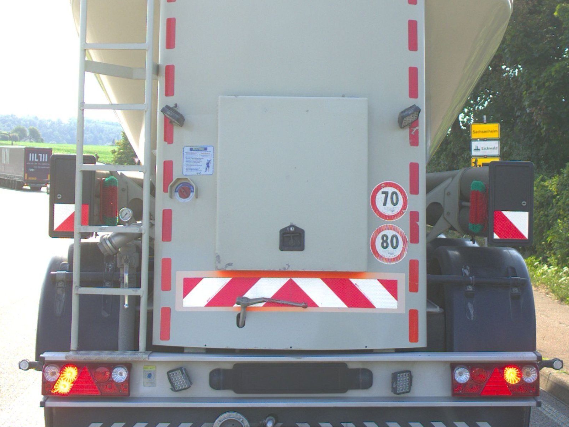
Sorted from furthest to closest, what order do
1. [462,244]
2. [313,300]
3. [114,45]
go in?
[462,244] > [114,45] > [313,300]

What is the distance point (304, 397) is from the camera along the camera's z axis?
231 inches

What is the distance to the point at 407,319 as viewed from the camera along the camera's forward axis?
235 inches

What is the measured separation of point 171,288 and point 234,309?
337 mm

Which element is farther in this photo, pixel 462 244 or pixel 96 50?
pixel 462 244

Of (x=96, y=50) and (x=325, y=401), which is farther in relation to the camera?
(x=96, y=50)

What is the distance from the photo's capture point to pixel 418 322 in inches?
233

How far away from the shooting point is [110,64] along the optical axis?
6.64 metres

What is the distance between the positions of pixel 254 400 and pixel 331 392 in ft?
1.26

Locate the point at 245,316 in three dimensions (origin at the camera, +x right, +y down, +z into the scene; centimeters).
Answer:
(-19, 49, 587)

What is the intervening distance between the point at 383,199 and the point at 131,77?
69.2 inches

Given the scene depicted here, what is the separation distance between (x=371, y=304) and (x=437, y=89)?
149cm

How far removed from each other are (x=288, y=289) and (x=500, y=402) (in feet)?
3.75

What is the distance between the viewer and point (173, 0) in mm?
6155

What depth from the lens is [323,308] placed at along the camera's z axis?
5.85m

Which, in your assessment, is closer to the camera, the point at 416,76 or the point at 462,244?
the point at 416,76

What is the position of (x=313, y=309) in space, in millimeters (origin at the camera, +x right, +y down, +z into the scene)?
(141, 454, 5822)

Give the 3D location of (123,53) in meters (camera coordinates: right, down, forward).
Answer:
(-0.87, -0.86, 6.63)

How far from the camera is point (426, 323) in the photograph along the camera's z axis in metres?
5.94

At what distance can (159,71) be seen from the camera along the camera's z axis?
6588 mm

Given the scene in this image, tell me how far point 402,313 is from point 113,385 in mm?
1439

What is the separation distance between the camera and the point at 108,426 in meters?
5.85

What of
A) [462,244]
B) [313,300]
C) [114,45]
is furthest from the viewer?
[462,244]
